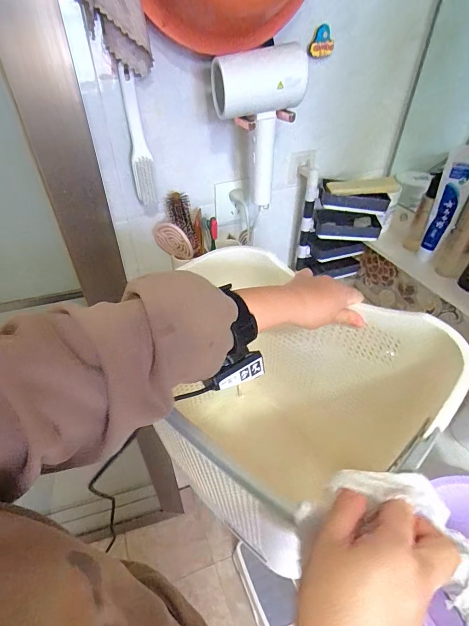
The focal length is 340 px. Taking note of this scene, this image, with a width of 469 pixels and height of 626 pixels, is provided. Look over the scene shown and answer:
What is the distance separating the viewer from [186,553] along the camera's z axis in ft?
3.867

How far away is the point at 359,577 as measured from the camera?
7.47 inches

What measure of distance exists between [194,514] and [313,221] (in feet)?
3.747

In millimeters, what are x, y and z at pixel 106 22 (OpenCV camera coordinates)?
(-142, -314, 388)

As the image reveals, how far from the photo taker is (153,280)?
0.319 metres

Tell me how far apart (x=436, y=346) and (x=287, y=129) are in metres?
0.423

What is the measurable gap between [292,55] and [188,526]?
137.8cm

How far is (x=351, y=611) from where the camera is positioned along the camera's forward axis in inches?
7.12

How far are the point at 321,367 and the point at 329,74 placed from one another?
0.440 meters

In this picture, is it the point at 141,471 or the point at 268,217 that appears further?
the point at 141,471

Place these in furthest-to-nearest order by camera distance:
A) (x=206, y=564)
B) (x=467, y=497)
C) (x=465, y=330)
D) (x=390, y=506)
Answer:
1. (x=206, y=564)
2. (x=465, y=330)
3. (x=467, y=497)
4. (x=390, y=506)

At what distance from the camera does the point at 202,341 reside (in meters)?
0.305

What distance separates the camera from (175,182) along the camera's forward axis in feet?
2.030

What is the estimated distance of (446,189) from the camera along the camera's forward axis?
1.942 feet

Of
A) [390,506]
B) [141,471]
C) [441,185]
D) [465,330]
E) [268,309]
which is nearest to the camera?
[390,506]

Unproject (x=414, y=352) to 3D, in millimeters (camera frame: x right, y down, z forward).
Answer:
(207, 47, 414)

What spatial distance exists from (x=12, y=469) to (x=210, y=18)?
0.479 m

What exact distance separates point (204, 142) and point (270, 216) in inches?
8.85

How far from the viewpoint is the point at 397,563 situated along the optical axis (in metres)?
0.194

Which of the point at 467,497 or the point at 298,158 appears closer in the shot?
the point at 467,497

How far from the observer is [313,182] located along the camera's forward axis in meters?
0.645

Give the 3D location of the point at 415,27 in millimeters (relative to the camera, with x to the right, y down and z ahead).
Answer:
(251, -399, 538)

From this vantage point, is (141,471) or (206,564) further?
(206,564)
